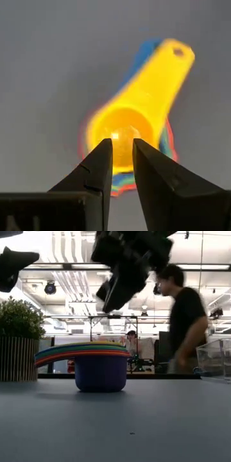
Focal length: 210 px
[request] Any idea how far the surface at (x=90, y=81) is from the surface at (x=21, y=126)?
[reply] 91 mm.
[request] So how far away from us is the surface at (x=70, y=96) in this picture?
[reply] 231 mm.
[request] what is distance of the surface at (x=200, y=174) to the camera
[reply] 203 mm.
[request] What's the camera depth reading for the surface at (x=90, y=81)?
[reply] 232 mm.
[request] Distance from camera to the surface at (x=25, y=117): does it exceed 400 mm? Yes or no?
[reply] No.
